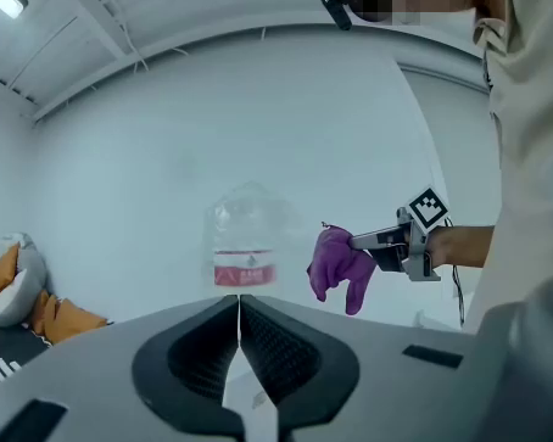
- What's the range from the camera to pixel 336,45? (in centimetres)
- 104.0 cm
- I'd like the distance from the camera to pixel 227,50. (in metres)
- 1.050 m
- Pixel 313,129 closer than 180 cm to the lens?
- yes
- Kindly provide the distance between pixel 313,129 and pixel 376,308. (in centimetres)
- 97.7 cm
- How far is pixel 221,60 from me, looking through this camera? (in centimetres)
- 103.8 cm
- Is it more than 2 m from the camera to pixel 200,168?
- no
